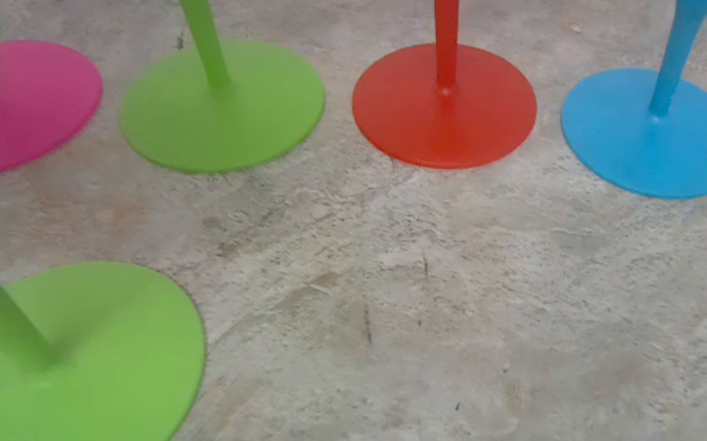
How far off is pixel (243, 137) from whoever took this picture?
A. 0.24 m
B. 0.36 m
A.

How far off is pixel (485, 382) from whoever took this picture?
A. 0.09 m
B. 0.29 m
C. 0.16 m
C.

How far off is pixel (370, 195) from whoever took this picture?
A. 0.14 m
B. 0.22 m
B.

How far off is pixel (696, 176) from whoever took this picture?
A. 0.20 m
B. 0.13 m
A.

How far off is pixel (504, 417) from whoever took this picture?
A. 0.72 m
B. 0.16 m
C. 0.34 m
B.

